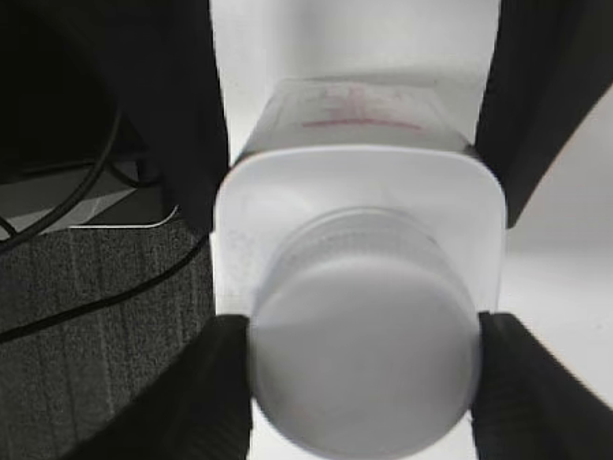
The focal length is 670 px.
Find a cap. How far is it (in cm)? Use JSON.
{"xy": [365, 367], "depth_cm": 11.1}
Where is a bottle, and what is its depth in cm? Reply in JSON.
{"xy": [362, 182], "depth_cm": 12.6}
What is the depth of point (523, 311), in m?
0.241
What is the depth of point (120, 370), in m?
0.993
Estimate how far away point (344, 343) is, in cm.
10.9
